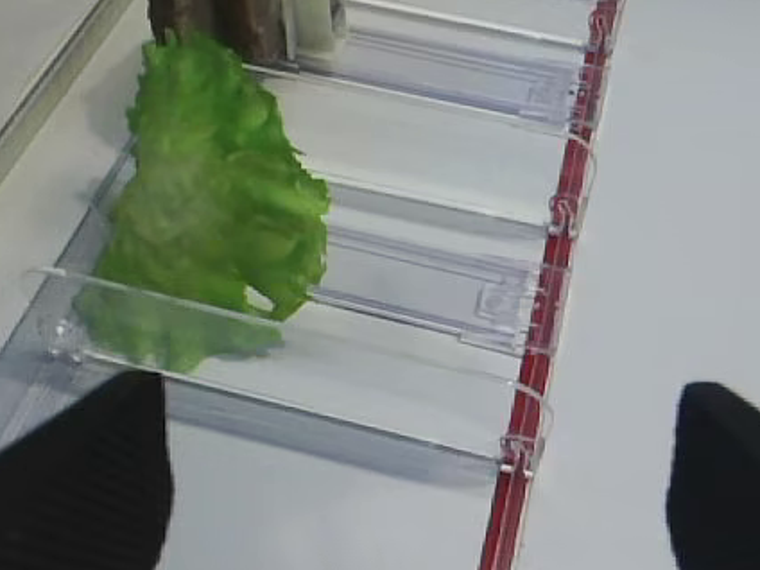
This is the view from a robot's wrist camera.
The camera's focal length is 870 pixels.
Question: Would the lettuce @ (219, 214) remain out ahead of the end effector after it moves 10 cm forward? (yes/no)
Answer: Yes.

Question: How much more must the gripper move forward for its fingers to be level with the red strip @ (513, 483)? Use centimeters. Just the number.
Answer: 14.2

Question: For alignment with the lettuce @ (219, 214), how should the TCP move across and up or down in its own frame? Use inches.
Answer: left by 2.7, down by 1.2

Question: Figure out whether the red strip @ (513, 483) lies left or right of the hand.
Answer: right

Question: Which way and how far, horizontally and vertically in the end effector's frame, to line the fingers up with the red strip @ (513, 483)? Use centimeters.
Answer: right by 2.8, down by 11.7

